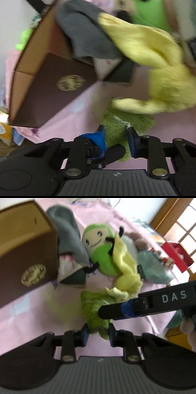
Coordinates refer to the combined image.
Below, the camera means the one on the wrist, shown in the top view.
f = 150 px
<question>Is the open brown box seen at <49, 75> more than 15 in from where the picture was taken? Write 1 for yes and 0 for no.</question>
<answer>0</answer>
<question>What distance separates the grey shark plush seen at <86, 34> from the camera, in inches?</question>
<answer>7.5</answer>
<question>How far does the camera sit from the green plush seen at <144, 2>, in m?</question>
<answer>0.134</answer>
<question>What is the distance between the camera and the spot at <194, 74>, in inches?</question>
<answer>5.4</answer>
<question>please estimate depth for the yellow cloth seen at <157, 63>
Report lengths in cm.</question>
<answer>11.8</answer>
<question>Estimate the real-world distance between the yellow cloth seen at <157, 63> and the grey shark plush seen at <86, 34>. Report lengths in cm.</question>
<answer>11.5</answer>
